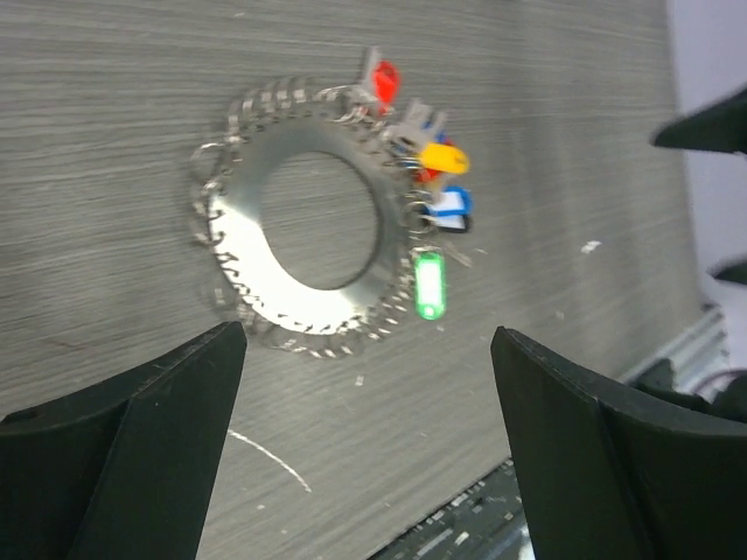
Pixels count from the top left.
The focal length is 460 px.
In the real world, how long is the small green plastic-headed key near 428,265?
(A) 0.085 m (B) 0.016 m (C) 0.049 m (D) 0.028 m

C

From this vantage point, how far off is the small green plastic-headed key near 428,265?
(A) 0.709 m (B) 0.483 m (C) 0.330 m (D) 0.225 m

C

